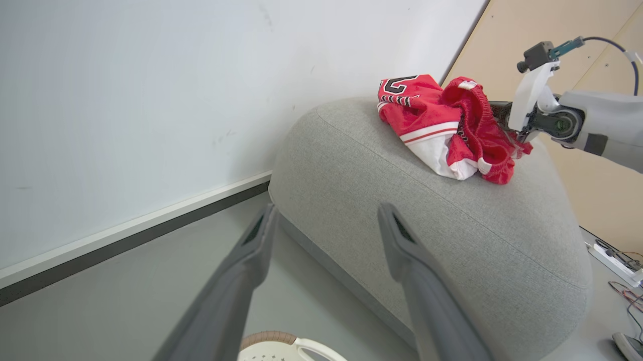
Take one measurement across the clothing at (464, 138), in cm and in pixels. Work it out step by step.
Real size ≈ 24.6 cm
Edges: (407, 77), (506, 183)
Size in pixels = √((506 − 407)² + (183 − 77)²) = 145 px
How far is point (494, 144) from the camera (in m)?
0.369
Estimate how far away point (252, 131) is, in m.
0.546
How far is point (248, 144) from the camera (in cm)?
56.0
